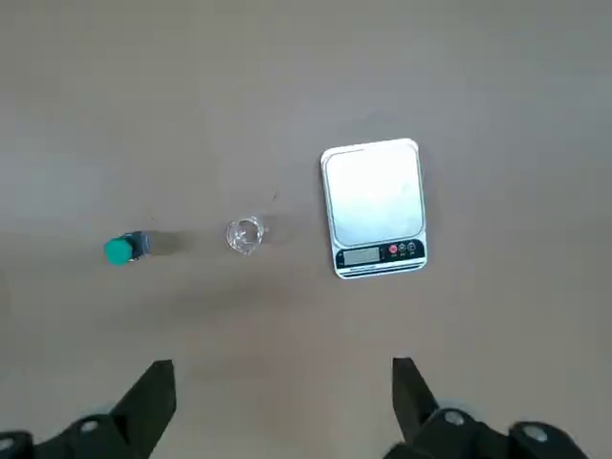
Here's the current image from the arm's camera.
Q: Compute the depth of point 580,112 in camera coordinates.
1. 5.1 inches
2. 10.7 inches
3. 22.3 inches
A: 3. 22.3 inches
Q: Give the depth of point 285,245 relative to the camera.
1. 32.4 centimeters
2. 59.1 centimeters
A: 2. 59.1 centimeters
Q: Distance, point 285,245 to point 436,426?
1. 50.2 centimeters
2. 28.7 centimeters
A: 1. 50.2 centimeters
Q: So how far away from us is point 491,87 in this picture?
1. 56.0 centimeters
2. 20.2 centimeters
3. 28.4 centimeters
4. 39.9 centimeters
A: 1. 56.0 centimeters
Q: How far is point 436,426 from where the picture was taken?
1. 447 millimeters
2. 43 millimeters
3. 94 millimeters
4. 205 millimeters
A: 3. 94 millimeters
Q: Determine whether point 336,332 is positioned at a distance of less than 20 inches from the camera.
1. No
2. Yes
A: 1. No
